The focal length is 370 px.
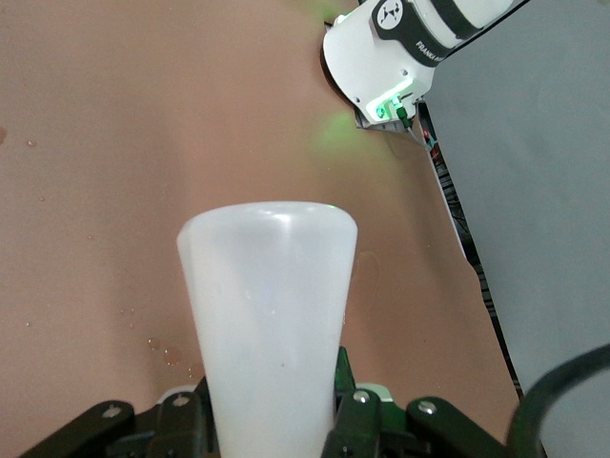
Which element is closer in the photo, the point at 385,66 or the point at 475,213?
the point at 385,66

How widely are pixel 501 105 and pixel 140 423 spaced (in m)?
1.276

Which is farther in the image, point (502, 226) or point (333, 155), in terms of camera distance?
point (502, 226)

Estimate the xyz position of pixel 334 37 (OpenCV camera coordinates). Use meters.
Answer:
(0.040, -0.286, 0.543)

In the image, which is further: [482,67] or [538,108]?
[482,67]

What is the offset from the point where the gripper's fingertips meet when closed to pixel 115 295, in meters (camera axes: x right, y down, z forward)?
(-0.132, -0.011, 0.110)

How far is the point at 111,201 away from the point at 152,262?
0.058 metres

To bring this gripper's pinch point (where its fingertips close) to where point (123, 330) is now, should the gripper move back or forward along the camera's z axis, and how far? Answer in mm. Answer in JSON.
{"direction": "forward", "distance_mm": 107}

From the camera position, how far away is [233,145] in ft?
1.280

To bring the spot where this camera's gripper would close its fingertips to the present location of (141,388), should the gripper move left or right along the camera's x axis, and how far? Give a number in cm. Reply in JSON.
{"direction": "left", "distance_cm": 11.1}

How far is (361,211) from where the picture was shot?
50.3cm

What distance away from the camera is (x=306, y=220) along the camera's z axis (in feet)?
0.377

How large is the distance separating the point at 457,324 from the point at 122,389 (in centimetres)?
49.2

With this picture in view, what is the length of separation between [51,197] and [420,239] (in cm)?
48.7

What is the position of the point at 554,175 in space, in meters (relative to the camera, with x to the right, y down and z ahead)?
(0.704, -0.158, 1.042)

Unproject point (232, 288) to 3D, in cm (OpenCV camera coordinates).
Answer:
(-2.3, 1.8, 11.3)

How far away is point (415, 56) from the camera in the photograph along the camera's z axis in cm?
48.3

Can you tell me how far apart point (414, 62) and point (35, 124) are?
1.425ft

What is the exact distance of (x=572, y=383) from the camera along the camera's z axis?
0.143 m

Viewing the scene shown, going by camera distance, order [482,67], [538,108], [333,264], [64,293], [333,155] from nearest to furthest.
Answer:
[333,264] < [64,293] < [333,155] < [538,108] < [482,67]

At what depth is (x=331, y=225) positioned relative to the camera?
0.120 m

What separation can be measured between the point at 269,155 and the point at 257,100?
7.0cm

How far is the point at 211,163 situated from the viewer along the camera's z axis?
0.365 metres

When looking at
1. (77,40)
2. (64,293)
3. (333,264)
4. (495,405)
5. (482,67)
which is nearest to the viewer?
(333,264)

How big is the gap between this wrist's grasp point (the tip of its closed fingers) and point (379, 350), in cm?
31.1

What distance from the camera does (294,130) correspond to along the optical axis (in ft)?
1.514

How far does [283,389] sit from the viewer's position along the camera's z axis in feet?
0.379
